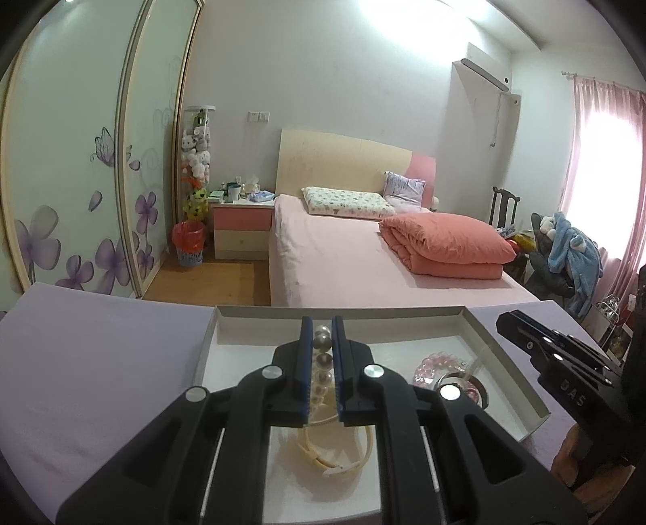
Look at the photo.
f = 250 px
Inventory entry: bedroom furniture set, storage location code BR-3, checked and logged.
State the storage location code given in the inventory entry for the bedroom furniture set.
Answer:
BR-3
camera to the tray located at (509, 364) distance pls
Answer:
0.214m.
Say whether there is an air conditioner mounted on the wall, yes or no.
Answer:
Yes, high on the wall
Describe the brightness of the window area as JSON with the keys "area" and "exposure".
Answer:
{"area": "window", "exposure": "overexposed"}
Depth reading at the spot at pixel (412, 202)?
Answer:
2.019m.
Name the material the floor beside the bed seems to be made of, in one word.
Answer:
Wood
